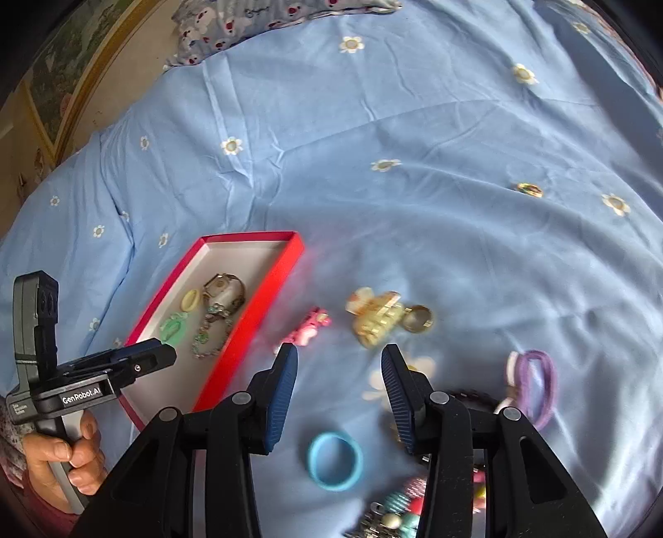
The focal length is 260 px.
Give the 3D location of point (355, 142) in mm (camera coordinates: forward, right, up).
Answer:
(394, 32, 245)

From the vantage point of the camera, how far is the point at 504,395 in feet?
0.397

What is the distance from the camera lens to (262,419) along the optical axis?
6.9 cm

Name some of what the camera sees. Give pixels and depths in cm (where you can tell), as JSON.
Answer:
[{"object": "blue flowered bedsheet", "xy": [414, 145], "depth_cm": 33.7}, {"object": "red-rimmed box", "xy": [265, 301], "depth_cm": 25.5}, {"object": "blue ring", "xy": [335, 459]}, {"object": "purple hair tie", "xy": [536, 382]}, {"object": "pink clip", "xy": [308, 326], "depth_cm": 21.2}, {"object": "patterned pillow", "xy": [265, 13]}]

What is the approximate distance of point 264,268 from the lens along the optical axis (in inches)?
12.06

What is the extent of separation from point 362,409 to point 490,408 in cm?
8.4

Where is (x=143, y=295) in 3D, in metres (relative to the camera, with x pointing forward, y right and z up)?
(0.446, -0.427, -0.025)

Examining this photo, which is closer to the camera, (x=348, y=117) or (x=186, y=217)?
(x=348, y=117)

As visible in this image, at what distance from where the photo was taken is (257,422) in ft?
0.225

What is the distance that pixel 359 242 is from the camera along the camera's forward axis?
267 mm

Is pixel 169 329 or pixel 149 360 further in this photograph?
pixel 169 329

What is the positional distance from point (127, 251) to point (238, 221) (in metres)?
0.531

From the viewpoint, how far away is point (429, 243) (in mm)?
221

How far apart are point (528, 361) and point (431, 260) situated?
12.3cm

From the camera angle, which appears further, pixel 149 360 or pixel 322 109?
pixel 322 109

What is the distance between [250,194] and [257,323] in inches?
13.12

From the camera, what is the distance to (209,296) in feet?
0.981

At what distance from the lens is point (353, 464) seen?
12.6 cm
